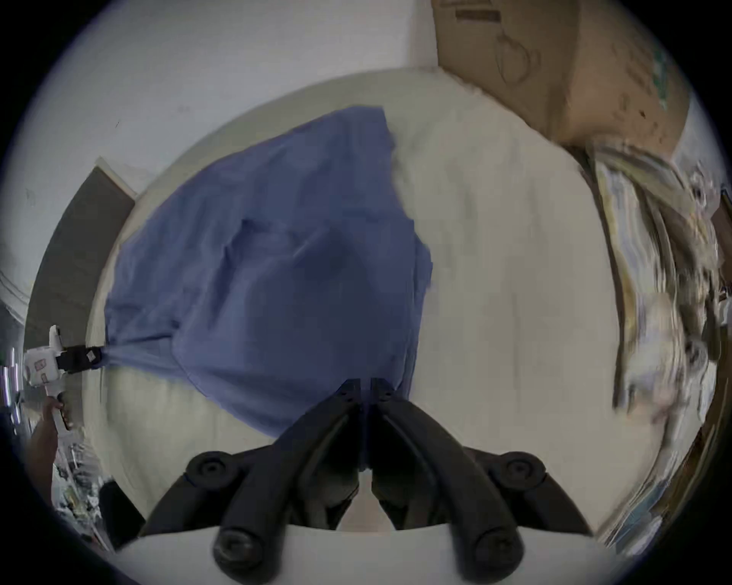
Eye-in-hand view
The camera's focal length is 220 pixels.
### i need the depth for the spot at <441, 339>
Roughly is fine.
Roughly 12 cm.

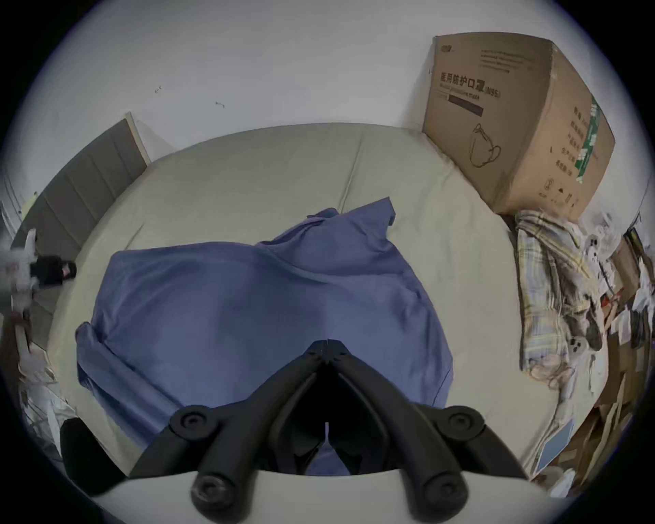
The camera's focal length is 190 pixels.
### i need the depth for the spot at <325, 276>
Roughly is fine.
Roughly 24 cm.

